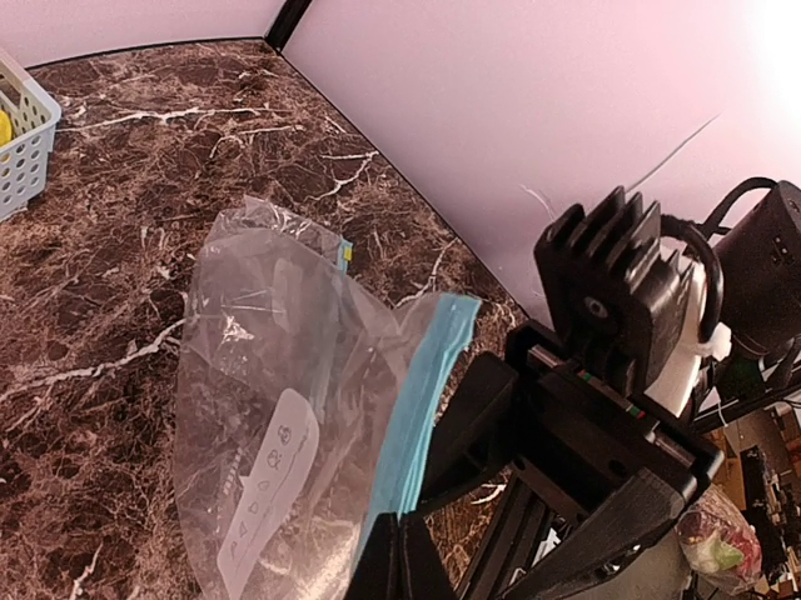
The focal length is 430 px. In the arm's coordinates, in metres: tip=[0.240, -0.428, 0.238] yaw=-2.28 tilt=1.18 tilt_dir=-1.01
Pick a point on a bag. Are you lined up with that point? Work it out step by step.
Bag: pixel (309, 384)
Going straight down, the gripper lands at: (207, 552)
Gap right in the picture ≈ 0.063 m
Gap up in the picture ≈ 0.149 m
Picture right, in the arm's axes = (cos(yaw), sin(yaw)) = (cos(-2.28), sin(-2.28)) = (-0.651, -0.759)
Picture up, in the arm's axes = (-sin(yaw), cos(yaw)) = (0.759, -0.651)
Move = gap right * picture right + gap up * picture up = 0.063 * (-0.651, -0.759) + 0.149 * (0.759, -0.651) = (0.072, -0.145) m
Target = tip + move = (0.240, -0.428) + (0.072, -0.145) = (0.312, -0.573) m
Length of the move = sqrt(0.072^2 + (-0.145)^2) = 0.162 m
Lined up (within 0.02 m)? 0.162 >= 0.02, so no
